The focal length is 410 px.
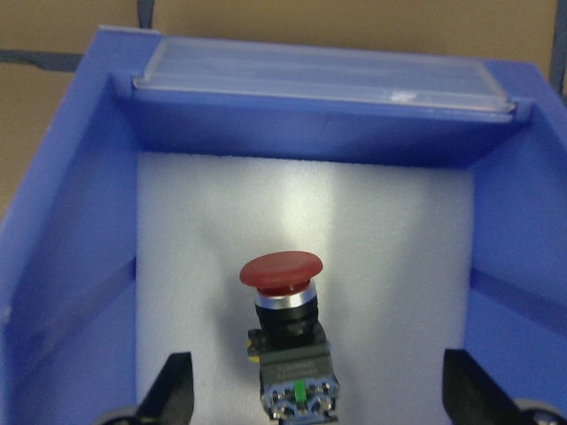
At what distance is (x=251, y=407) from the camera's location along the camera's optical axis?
0.22 metres

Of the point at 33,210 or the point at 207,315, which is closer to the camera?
the point at 33,210

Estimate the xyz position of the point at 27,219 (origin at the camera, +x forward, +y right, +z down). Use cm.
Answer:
(11.5, -7.2, 0.2)

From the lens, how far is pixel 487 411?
11.3 centimetres

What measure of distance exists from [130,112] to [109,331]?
9.1 centimetres

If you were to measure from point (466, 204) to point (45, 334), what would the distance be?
195 mm

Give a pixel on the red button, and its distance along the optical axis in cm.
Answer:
(285, 332), 18.3 cm

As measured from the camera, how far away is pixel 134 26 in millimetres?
223

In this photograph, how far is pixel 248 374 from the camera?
21.8cm

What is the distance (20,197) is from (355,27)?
0.626 ft

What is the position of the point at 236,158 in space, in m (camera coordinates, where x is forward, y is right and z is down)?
(0.206, -0.025, -0.027)

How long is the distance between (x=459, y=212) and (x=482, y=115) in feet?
0.20

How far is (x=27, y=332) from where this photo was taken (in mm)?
109

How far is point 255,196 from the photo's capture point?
20.8 cm

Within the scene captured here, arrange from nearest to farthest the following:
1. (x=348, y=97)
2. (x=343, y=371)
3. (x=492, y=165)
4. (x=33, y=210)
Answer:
(x=33, y=210) < (x=348, y=97) < (x=492, y=165) < (x=343, y=371)

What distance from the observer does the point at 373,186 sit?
0.699 feet

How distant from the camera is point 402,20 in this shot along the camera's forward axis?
0.767ft

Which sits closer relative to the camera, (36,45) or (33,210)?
(33,210)
